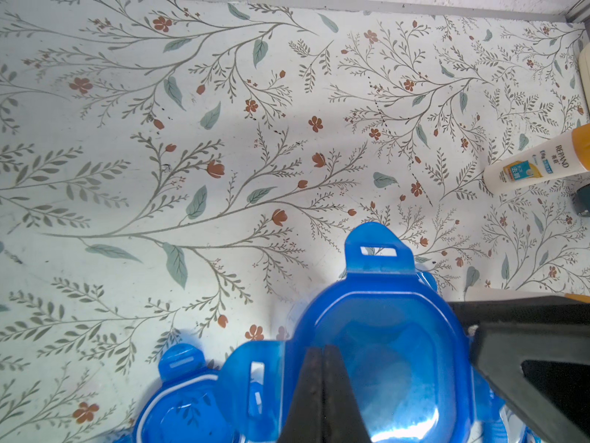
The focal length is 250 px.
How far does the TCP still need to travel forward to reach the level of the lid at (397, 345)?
Around 0.7 centimeters forward.
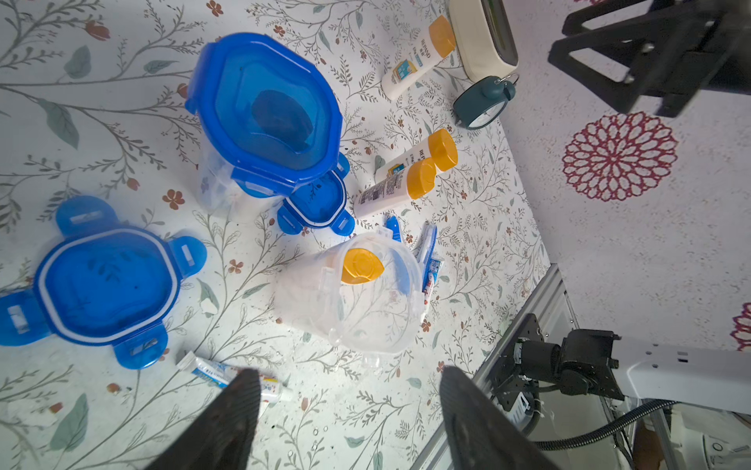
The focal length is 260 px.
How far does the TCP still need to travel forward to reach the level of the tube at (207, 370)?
Around 8.2 centimeters forward.
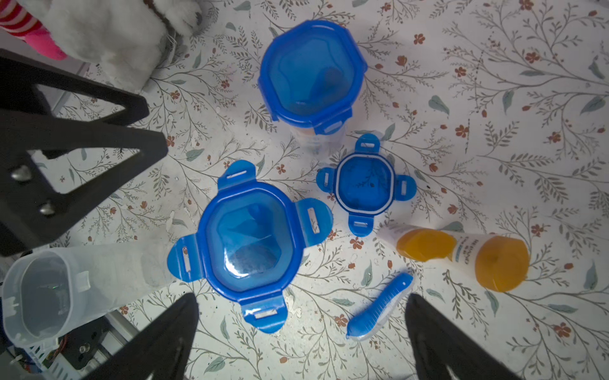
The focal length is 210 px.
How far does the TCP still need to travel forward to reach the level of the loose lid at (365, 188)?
Around 20.3 centimeters forward.
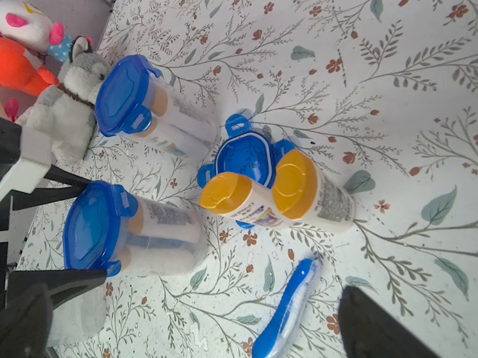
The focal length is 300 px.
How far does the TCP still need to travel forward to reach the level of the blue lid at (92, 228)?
Around 14.6 centimeters forward.
